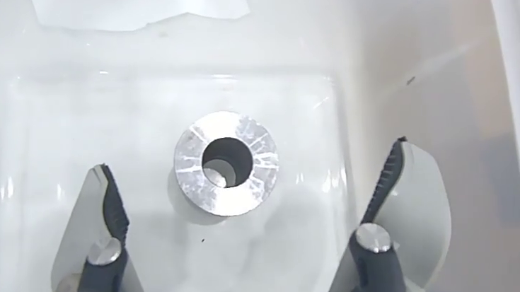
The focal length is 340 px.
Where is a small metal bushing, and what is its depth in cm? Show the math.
Pixel: (224, 153)
Endpoints: (226, 111), (226, 216)
Span in pixels = 216 - 111 = 105 px
Actual span ≈ 3.8 cm
Depth = focal length * actual span / span in pixels = 340 * 3.8 / 105 = 12.3 cm
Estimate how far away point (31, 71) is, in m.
0.163
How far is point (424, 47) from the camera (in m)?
0.125
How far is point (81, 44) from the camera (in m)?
0.155
